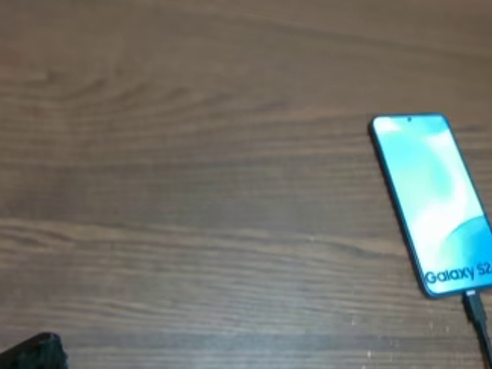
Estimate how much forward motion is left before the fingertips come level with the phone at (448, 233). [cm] About 25.9 cm.
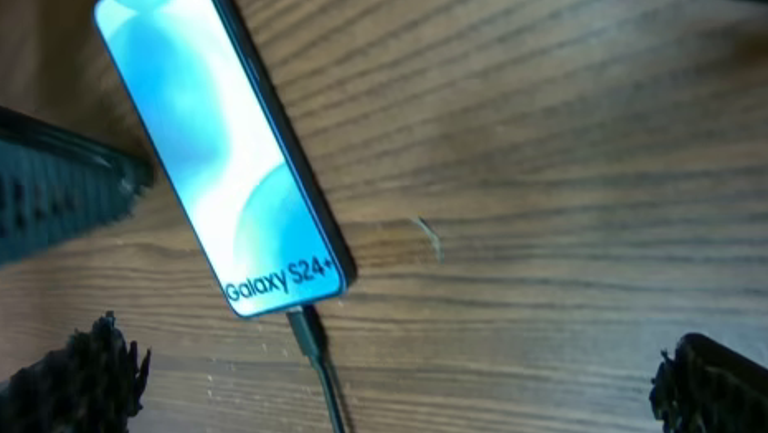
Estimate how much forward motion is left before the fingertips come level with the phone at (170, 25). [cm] About 14.9 cm.
